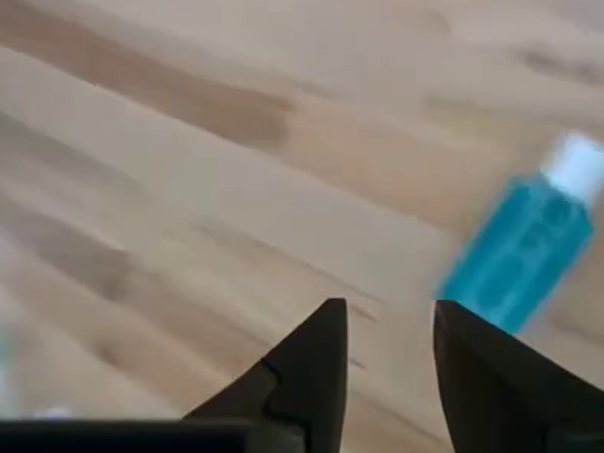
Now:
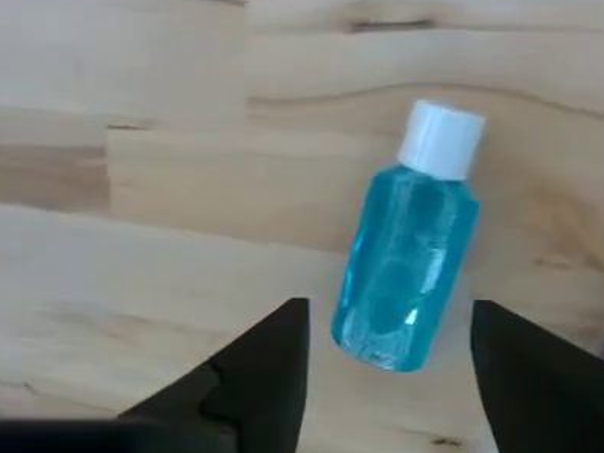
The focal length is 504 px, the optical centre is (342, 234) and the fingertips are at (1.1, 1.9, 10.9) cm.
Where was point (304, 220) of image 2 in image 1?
[442, 203]
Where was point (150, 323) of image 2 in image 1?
[283, 257]
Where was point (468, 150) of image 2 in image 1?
[599, 179]
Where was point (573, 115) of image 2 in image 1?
out of view
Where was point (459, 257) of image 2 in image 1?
[563, 267]
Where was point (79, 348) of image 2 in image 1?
[213, 259]
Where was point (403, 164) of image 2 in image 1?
[543, 175]
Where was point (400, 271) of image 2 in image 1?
[515, 265]
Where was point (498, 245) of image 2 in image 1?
[598, 266]
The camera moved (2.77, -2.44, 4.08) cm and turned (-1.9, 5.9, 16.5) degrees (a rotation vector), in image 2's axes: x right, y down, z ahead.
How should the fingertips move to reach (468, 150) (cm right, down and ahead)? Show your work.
Match in image 1: (599, 179)
Lens distortion: small
Without the rotation = (599, 179) rotated by (1.9, -5.9, -16.5) degrees = (512, 104)
Parallax in y = 104 − 150 = -46 px
Pixels from centre = 104 − 234 = -130 px
Depth = (focal length × move down − pixels from centre × move ahead) ÷ parallax = (504 × (-2.44) − (-130) × 4.08) ÷ (-46) = (-1229.76 − (-530.4)) ÷ (-46) = -699.36 ÷ (-46) = 15.2 cm
Right of the camera = (x − centre x) × depth ÷ focal length = (468 − 342) × 15.2 ÷ 504 = 3.8 cm
Down from the camera = (y − centre y) × depth ÷ focal length = (150 − 234) × 15.2 ÷ 504 = -2.5 cm
Offset = (right, down, depth) − fingertips = (3.8, -2.5, 15.2) − (1.1, 1.9, 10.9) = (2.7, -4.4, 4.3) cm
Is that point where the fingertips would close? no
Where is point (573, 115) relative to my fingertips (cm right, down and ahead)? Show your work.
Match in image 1: out of view, so can't triangulate
Depth by eye ≈ 15.3 cm
Right of the camera = (x − centre x) × depth ÷ focal length = (573 − 342) × 15.3 ÷ 504 = 7.0 cm
Down from the camera = (y − centre y) × depth ÷ focal length = (115 − 234) × 15.3 ÷ 504 = -3.6 cm
Offset = (right, down, depth) − fingertips = (7.0, -3.6, 15.3) − (1.1, 1.9, 10.9) = (5.9, -5.5, 4.4) cm
Is that point where the fingertips would close? no
